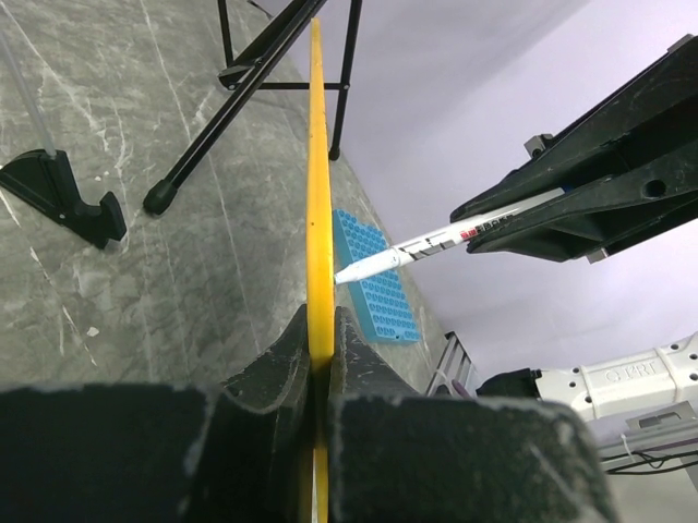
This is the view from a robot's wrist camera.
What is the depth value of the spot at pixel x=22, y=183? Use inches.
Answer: 9.9 inches
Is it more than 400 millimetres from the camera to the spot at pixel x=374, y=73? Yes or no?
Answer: yes
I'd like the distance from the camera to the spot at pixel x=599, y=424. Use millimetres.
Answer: 736 millimetres
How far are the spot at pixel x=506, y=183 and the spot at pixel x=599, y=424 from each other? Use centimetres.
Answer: 72.8 centimetres
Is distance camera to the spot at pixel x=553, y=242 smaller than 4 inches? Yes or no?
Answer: no
